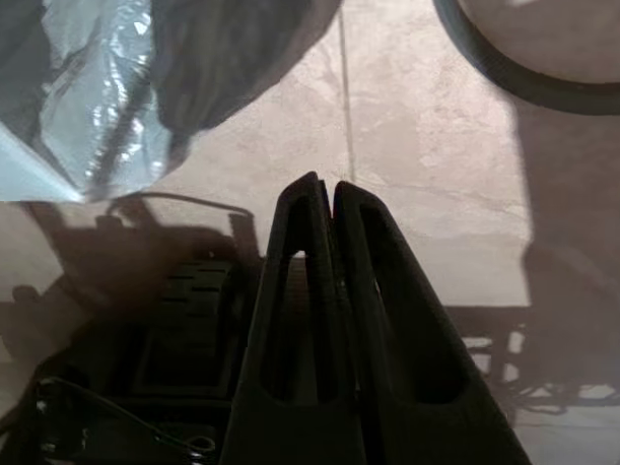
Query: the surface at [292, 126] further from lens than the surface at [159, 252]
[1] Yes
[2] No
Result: 2
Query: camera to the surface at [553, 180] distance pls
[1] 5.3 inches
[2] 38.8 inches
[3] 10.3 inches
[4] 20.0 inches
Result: 4
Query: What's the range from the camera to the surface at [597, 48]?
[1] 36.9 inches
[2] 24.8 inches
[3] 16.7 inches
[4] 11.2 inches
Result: 3
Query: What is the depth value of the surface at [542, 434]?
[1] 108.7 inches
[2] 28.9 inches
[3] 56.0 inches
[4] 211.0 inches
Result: 2
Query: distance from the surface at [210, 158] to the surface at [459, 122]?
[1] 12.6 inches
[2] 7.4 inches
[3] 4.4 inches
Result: 2
